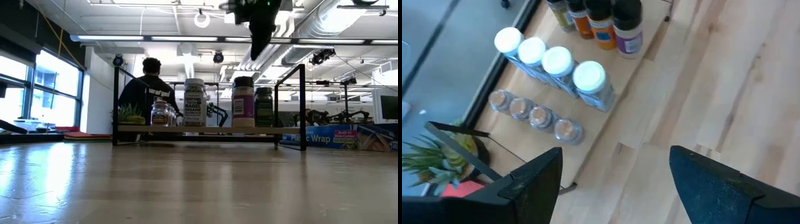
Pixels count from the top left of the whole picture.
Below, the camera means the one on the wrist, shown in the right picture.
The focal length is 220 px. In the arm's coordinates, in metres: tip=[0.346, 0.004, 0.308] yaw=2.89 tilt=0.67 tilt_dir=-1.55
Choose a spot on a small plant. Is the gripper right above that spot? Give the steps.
Small plant: at (433, 157)
Spot straight below the gripper: (636, 176)
Gap right in the image ≈ -0.362 m
Gap up in the image ≈ 0.032 m
Image right, in the arm's axes = (cos(yaw), sin(yaw)) = (cos(2.89), sin(2.89)) = (-0.969, 0.249)
Image up, in the arm's axes = (-sin(yaw), cos(yaw)) = (-0.249, -0.969)
Move = gap right × image right + gap up × image up = -0.362 × (-0.969, 0.249) + 0.032 × (-0.249, -0.969) = (0.343, -0.121) m
Target = tip + move = (0.346, 0.004) + (0.343, -0.121) = (0.689, -0.117) m
Distance to move = √(0.343² + (-0.121)²) = 0.364 m
Lined up (within 0.02 m)? 0.364 ≥ 0.02, so no
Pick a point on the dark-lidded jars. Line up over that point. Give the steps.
Dark-lidded jars: at (596, 13)
Spot straight below the gripper: (636, 176)
Gap right in the image ≈ -0.040 m
Gap up in the image ≈ 0.232 m
Image right, in the arm's axes = (cos(yaw), sin(yaw)) = (cos(2.89), sin(2.89)) = (-0.969, 0.249)
Image up, in the arm's axes = (-sin(yaw), cos(yaw)) = (-0.249, -0.969)
Move = gap right × image right + gap up × image up = -0.040 × (-0.969, 0.249) + 0.232 × (-0.249, -0.969) = (-0.019, -0.235) m
Target = tip + move = (0.346, 0.004) + (-0.019, -0.235) = (0.327, -0.231) m
Distance to move = √((-0.019)² + (-0.235)²) = 0.236 m
Already lined up (within 0.02 m)? 0.236 ≥ 0.02, so no
